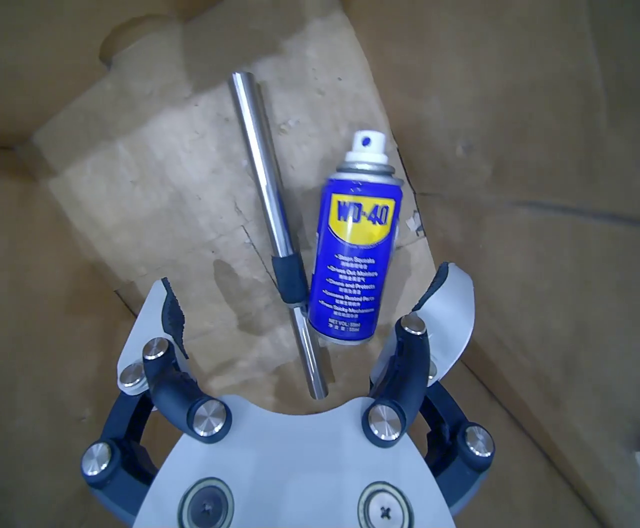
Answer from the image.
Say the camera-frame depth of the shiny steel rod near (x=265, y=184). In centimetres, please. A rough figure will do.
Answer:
15
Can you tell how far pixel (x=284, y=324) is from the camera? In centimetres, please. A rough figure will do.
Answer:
19
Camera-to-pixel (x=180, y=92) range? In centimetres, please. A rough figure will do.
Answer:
14
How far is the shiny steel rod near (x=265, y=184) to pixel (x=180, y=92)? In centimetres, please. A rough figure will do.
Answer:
7
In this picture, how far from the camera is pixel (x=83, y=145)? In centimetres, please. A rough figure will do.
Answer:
14
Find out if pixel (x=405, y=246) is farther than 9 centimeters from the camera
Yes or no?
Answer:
Yes.
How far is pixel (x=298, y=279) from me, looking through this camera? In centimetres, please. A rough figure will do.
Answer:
16
